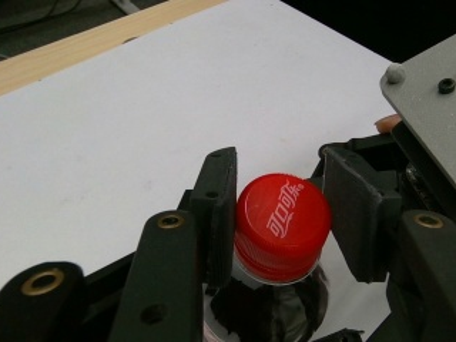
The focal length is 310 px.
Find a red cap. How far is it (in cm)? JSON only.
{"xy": [281, 223], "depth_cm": 8.7}
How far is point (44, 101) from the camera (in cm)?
35.4
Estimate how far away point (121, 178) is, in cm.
30.7
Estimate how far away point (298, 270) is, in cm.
8.8
